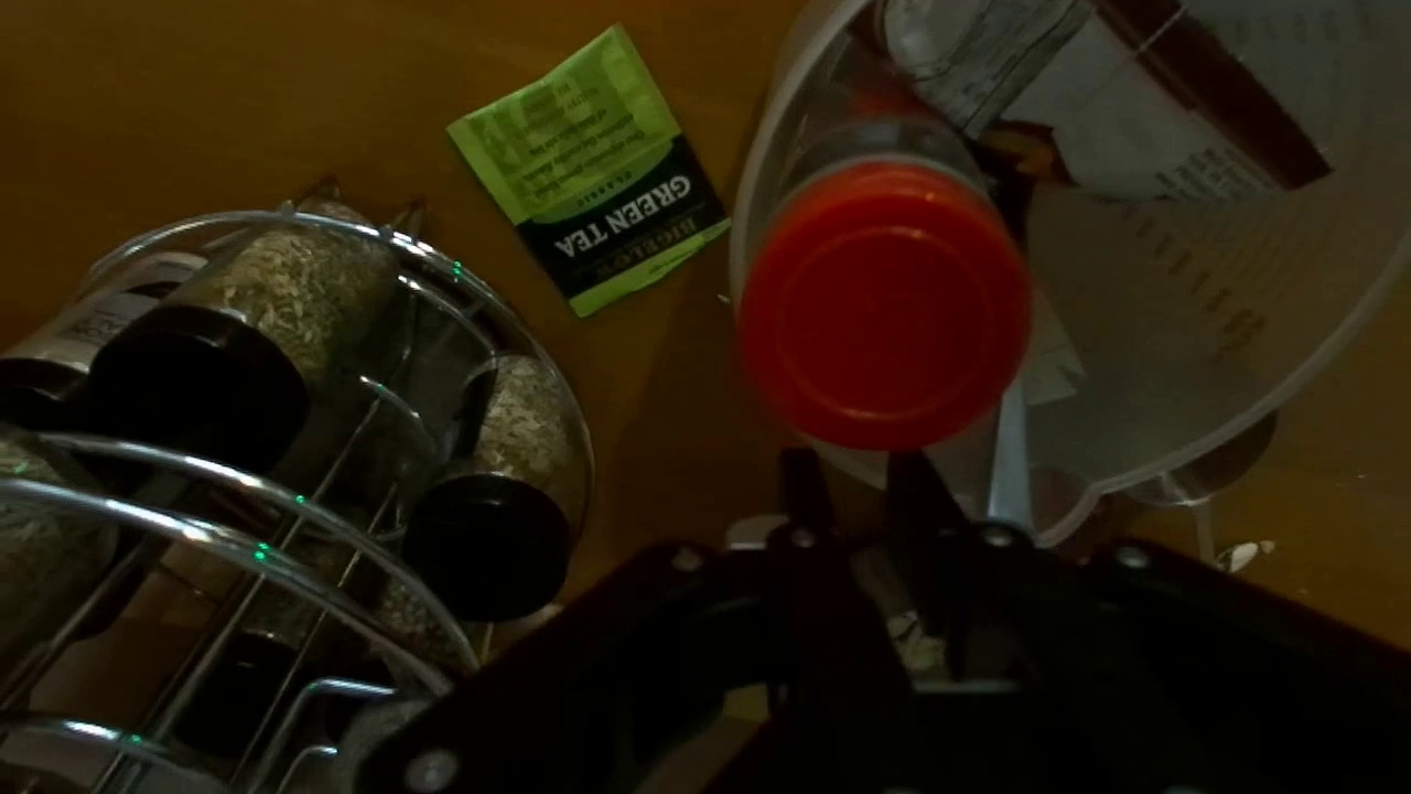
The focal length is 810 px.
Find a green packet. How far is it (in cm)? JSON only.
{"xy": [575, 150], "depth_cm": 26.6}
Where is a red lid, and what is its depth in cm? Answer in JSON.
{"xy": [884, 304], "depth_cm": 14.2}
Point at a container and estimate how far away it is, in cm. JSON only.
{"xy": [207, 376], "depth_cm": 19.3}
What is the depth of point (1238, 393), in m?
0.196
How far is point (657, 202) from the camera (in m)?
0.277
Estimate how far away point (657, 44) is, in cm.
25.2
